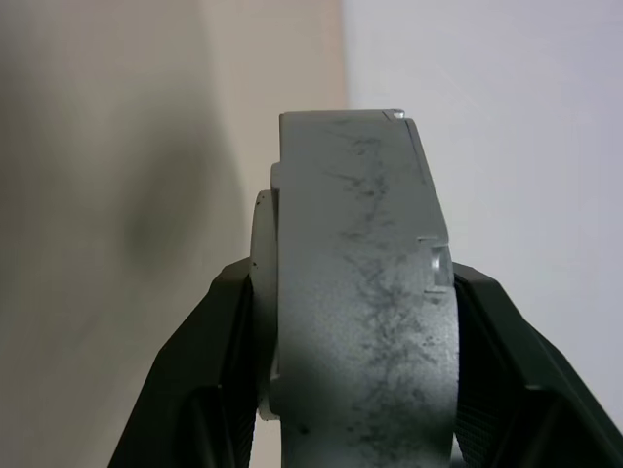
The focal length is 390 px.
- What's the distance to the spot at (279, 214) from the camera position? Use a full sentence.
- The spot at (279, 214) is at a depth of 7.0 centimetres.
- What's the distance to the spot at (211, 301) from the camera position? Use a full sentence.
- The spot at (211, 301) is at a depth of 7.2 centimetres.
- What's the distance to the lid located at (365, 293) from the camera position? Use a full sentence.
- The lid located at (365, 293) is at a depth of 6.3 centimetres.
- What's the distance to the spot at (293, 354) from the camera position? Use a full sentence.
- The spot at (293, 354) is at a depth of 6.2 centimetres.
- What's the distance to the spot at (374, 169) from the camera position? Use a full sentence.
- The spot at (374, 169) is at a depth of 7.6 centimetres.
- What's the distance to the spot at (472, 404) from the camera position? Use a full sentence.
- The spot at (472, 404) is at a depth of 6.8 centimetres.
